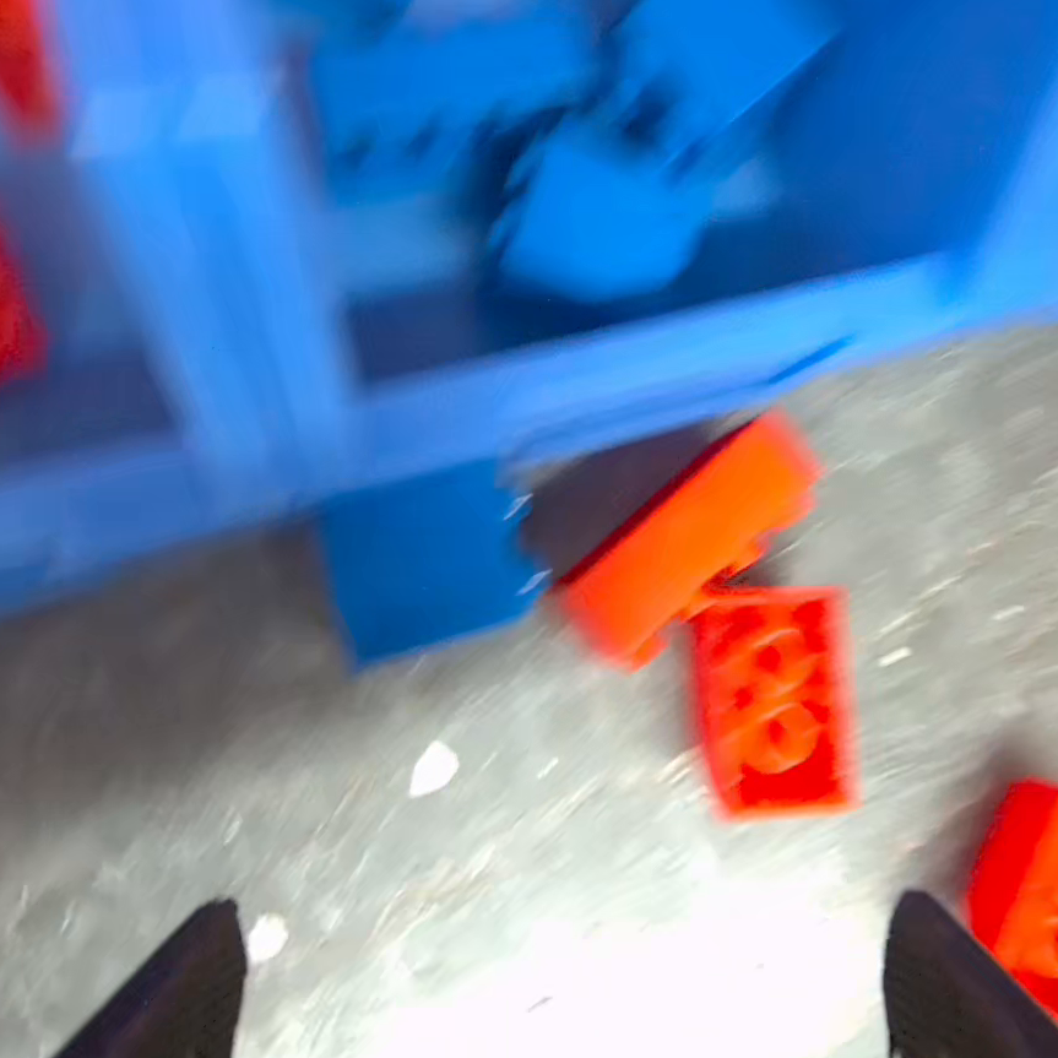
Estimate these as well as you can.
- The blue studded plastic brick at pixel (601, 229): how wide? Use metres. Roughly is fine.
- roughly 0.04 metres
